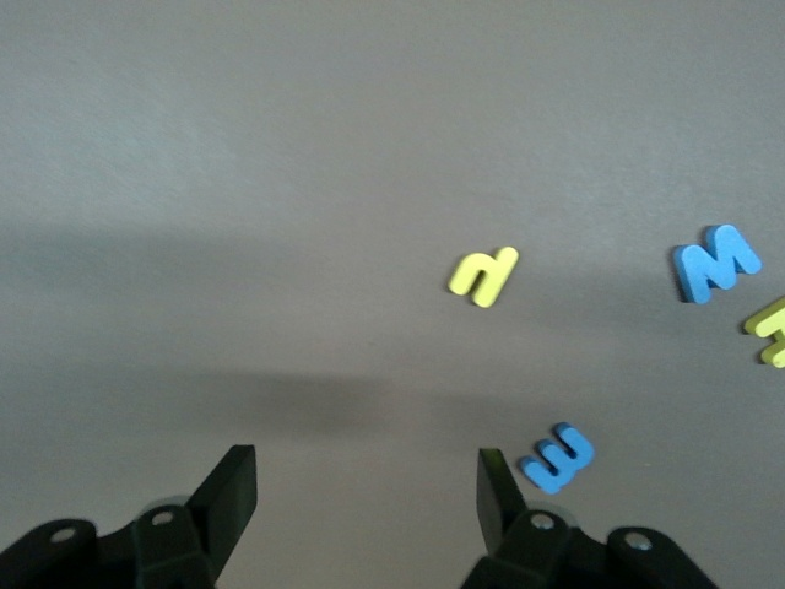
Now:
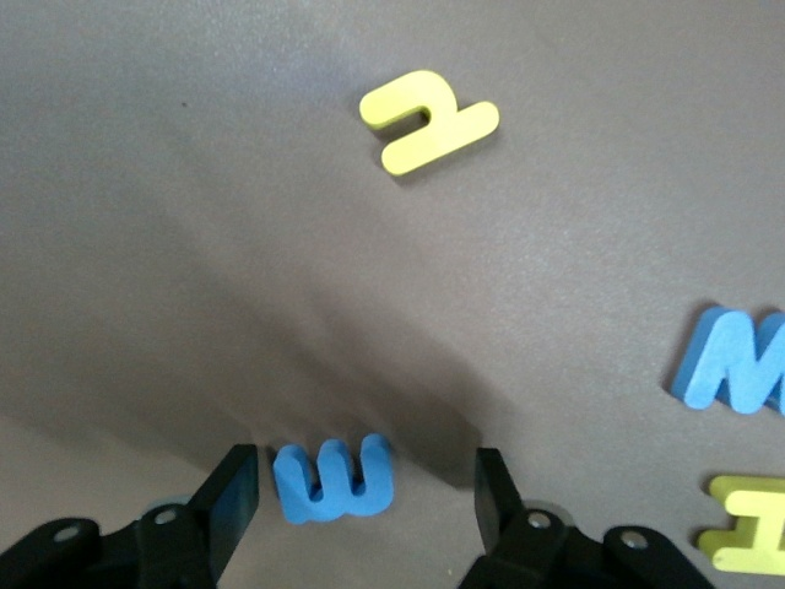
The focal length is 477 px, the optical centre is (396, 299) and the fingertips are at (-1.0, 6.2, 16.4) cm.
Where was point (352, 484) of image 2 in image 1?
[568, 455]
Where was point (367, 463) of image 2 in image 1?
[568, 440]
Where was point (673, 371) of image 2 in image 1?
[680, 290]
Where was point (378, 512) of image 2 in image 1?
[590, 462]
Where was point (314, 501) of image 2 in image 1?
[556, 475]
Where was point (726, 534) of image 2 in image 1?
[773, 346]
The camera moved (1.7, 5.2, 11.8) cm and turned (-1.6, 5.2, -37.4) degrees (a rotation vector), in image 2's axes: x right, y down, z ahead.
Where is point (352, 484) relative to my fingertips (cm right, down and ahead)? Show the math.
In image 1: (568, 455)
Lens distortion: small
With the camera's turn undone = (568, 455) rotated by (1.6, -5.2, 37.4) degrees = (401, 495)
Shift in x = 401 − 352 = 49 px
Pixels from centre = 401 − 396 = 5 px
Depth = (focal length × move right − pixels from centre × move ahead) ÷ shift = (477 × 1.7 − 5 × 11.8) ÷ 49 = (810.9 − 59) ÷ 49 = 751.9 ÷ 49 = 15.3 cm
Right of the camera = (x − centre x) × depth ÷ focal length = (352 − 396) × 15.3 ÷ 477 = -1.4 cm
Down from the camera = (y − centre y) × depth ÷ focal length = (484 − 299) × 15.3 ÷ 477 = 5.9 cm
From the fingertips = (right, down, depth) − fingertips = (-1.4, 5.9, 15.3) − (-1.0, 6.2, 16.4) = (-0.4, -0.3, -1.1) cm
Between the fingers? yes
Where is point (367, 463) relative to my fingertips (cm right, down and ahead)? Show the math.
In image 1: (568, 440)
Lens distortion: small
With the camera's turn undone = (568, 440) rotated by (1.6, -5.2, 37.4) degrees = (410, 484)
Shift in x = 410 − 367 = 43 px
Pixels from centre = 410 − 396 = 14 px
Depth = (focal length × move right − pixels from centre × move ahead) ÷ shift = (477 × 1.7 − 14 × 11.8) ÷ 43 = (810.9 − 165.2) ÷ 43 = 645.7 ÷ 43 = 15.0 cm
Right of the camera = (x − centre x) × depth ÷ focal length = (367 − 396) × 15.0 ÷ 477 = -0.9 cm
Down from the camera = (y − centre y) × depth ÷ focal length = (463 − 299) × 15.0 ÷ 477 = 5.2 cm
From the fingertips = (right, down, depth) − fingertips = (-0.9, 5.2, 15.0) − (-1.0, 6.2, 16.4) = (0.1, -1.0, -1.4) cm
Between the fingers? maybe
